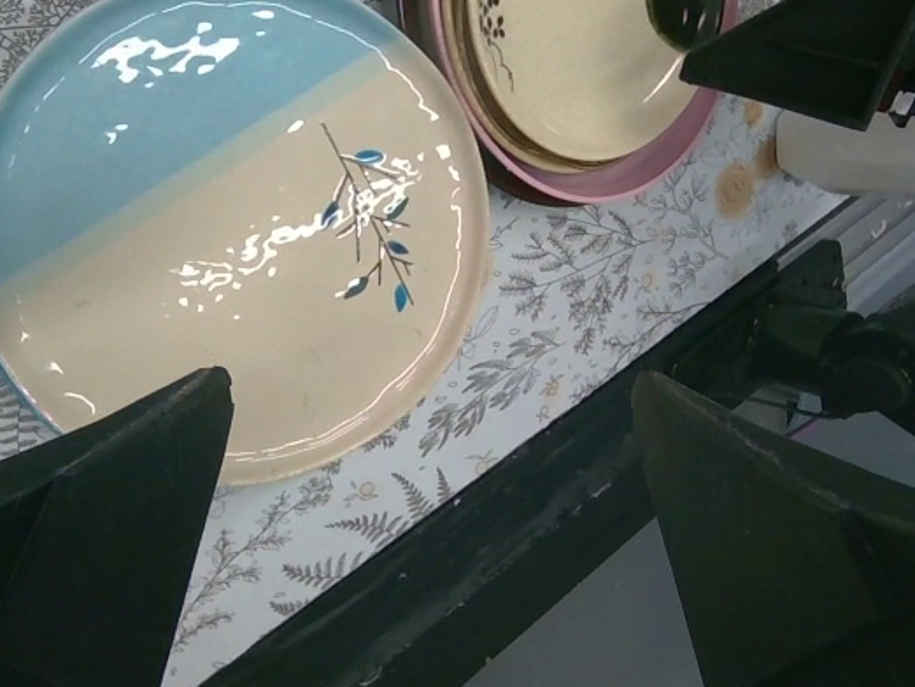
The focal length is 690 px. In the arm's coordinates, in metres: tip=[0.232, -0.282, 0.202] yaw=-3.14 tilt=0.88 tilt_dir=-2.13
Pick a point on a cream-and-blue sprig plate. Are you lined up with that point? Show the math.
Cream-and-blue sprig plate: pixel (223, 228)
Spot straight below the gripper: (226, 293)
Offset right in the picture ≈ -0.001 m
Offset up in the picture ≈ 0.027 m
Picture right, in the arm's axes = (cos(yaw), sin(yaw)) = (cos(-3.14), sin(-3.14)) = (-1.000, -0.002)
Picture up, in the arm's axes = (-sin(yaw), cos(yaw)) = (0.002, -1.000)
Move = offset right * picture right + offset up * picture up = -0.001 * (-1.000, -0.002) + 0.027 * (0.002, -1.000) = (0.001, -0.027) m
Target = tip + move = (0.232, -0.282) + (0.001, -0.027) = (0.233, -0.309) m
Length of the move = sqrt(0.001^2 + (-0.027)^2) = 0.027 m
Lined up (within 0.02 m)? 0.027 >= 0.02, so no
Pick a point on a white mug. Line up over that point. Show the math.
White mug: pixel (872, 149)
Spot straight below the gripper: (226, 293)
Offset right in the picture ≈ 0.375 m
Offset up in the picture ≈ 0.068 m
Picture right, in the arm's axes = (cos(yaw), sin(yaw)) = (cos(-3.14), sin(-3.14)) = (-1.000, -0.002)
Picture up, in the arm's axes = (-sin(yaw), cos(yaw)) = (0.002, -1.000)
Move = offset right * picture right + offset up * picture up = 0.375 * (-1.000, -0.002) + 0.068 * (0.002, -1.000) = (-0.375, -0.069) m
Target = tip + move = (0.232, -0.282) + (-0.375, -0.069) = (-0.143, -0.351) m
Length of the move = sqrt((-0.375)^2 + (-0.069)^2) = 0.381 m
Already lined up (within 0.02 m)? 0.381 >= 0.02, so no
